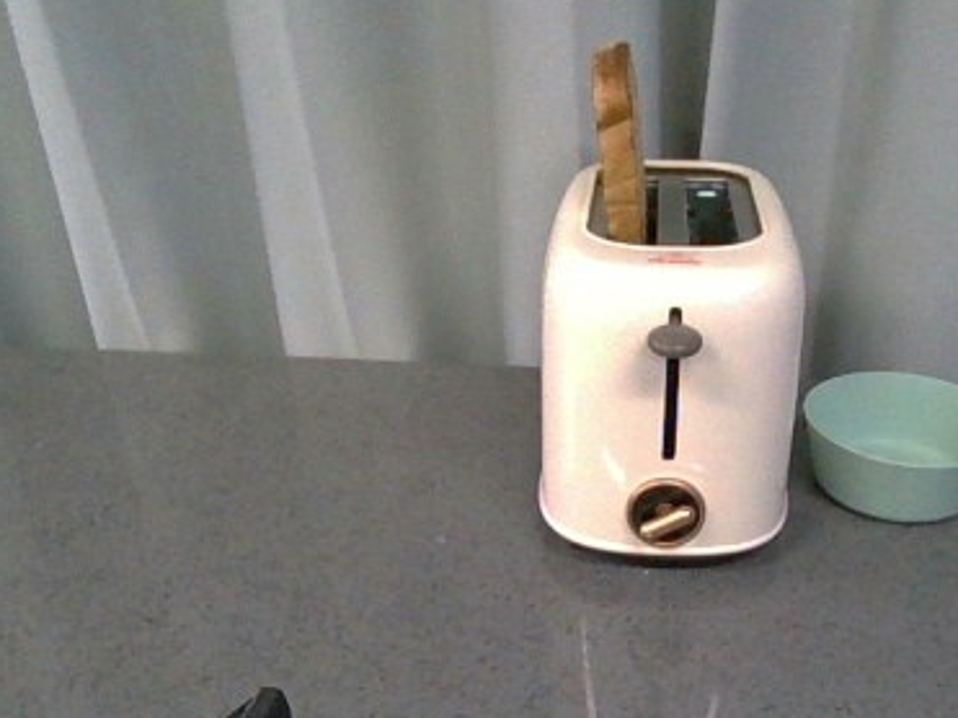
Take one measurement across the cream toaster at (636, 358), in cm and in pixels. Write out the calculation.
Actual size: about 12.5 cm
Edge pixels: (542, 357), (798, 360)
Size in the image = sqrt((798 - 542)^2 + (360 - 357)^2) = 256 px
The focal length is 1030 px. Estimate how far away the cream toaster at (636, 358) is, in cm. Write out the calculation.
Distance = focal length * actual size / size in the image = 1030 * 12.5 / 256 = 50.3 cm
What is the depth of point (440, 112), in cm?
70.3
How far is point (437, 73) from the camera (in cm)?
69.0
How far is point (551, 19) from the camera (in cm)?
62.3
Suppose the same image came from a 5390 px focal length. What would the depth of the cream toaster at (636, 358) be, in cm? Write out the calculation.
Distance = focal length * actual size / size in the image = 5390 * 12.5 / 256 = 263.2 cm
